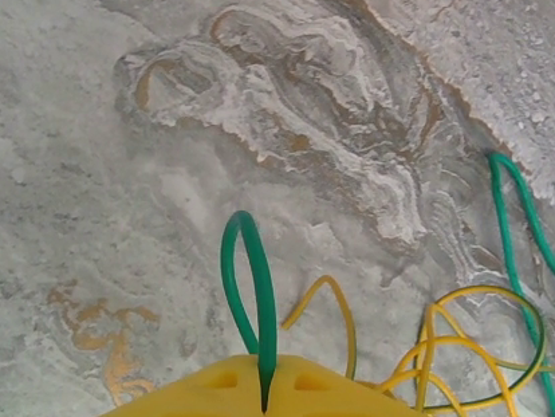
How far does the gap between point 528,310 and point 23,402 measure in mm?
163

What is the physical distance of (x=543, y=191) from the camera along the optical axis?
0.632 ft

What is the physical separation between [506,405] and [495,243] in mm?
57

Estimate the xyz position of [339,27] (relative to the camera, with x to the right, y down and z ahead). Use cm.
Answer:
(1.8, -5.4, 15.5)

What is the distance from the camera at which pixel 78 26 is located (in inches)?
4.87

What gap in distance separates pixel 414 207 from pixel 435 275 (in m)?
0.024

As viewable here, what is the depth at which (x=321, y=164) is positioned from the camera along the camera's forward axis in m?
0.153

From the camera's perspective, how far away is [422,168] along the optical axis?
169mm

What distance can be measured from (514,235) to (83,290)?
0.143 m

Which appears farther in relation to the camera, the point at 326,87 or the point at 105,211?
the point at 326,87

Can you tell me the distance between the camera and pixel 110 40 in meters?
0.127

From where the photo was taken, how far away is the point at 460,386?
17.8 centimetres

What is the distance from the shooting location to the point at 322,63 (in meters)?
0.153

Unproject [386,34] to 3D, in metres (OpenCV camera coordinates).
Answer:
(0.034, -0.054, 0.162)

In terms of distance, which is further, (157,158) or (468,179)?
(468,179)

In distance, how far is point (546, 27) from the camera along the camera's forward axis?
0.191 m

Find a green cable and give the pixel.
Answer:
(247, 271)

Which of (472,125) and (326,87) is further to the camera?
(472,125)
